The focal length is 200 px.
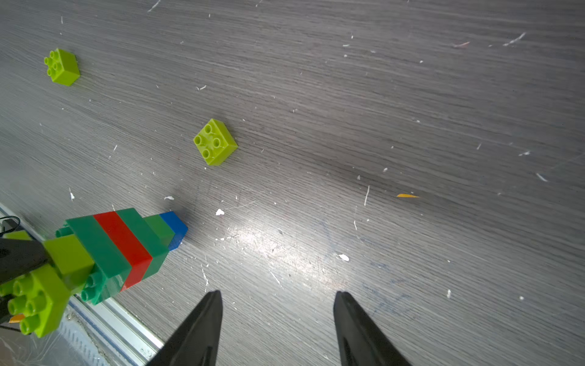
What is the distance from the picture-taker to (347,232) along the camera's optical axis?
18.6 cm

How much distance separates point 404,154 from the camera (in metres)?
0.166

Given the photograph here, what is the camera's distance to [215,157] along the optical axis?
0.210 m

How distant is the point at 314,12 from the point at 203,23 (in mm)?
127

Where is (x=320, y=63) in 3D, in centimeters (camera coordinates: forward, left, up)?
(18.6, -3.4, 10.3)

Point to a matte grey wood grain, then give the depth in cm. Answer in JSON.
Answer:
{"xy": [122, 85], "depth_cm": 28.0}

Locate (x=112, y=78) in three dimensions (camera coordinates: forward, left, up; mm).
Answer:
(286, 238, 139)

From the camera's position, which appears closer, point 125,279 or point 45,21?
point 125,279

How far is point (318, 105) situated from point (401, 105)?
6.8 cm

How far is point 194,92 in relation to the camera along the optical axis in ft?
0.779

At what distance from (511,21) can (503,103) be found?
0.051 m

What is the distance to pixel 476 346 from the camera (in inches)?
6.19

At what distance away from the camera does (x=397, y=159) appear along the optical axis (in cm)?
16.9

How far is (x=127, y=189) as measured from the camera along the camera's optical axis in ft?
0.949

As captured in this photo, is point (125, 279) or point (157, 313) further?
point (157, 313)

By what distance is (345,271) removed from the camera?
0.189m

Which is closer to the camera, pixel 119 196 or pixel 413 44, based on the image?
pixel 413 44

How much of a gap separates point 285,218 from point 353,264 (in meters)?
0.074
